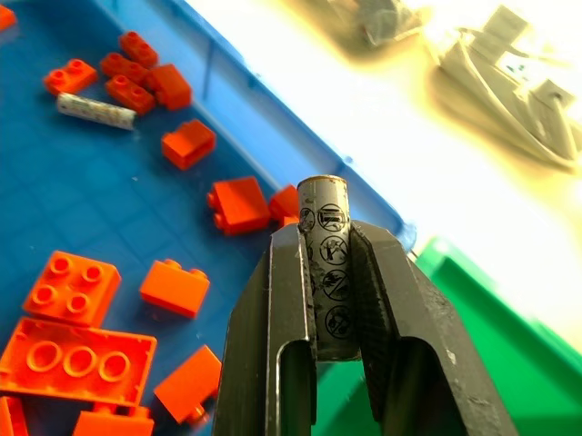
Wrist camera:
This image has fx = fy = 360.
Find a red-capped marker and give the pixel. No red-capped marker in view, so I can't say.
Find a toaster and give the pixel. The camera can't see the toaster from here.
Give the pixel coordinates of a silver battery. 325,196
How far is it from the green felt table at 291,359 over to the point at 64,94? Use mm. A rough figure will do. I can't answer that: there isn't a green felt table in the photo.
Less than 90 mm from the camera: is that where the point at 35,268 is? No
